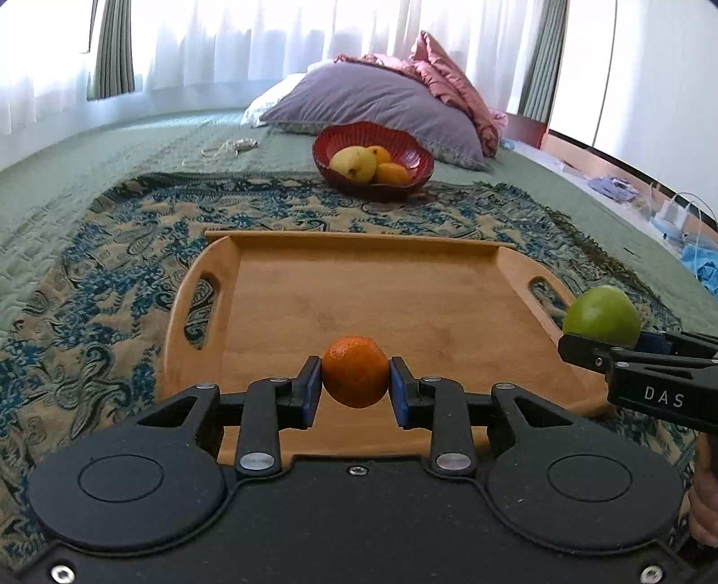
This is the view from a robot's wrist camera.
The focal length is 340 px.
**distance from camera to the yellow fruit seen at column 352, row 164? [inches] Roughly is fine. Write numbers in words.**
twenty inches

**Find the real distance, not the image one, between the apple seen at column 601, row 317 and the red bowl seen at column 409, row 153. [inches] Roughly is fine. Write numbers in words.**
twenty inches

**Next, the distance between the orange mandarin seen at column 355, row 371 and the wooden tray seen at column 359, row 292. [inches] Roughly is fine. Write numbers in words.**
seven inches

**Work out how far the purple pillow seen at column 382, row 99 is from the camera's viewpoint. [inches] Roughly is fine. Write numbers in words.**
thirty-four inches

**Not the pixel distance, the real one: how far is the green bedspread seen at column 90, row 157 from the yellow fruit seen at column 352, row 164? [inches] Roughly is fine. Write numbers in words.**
thirty-two inches

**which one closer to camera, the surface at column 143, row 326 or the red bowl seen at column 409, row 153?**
the surface at column 143, row 326

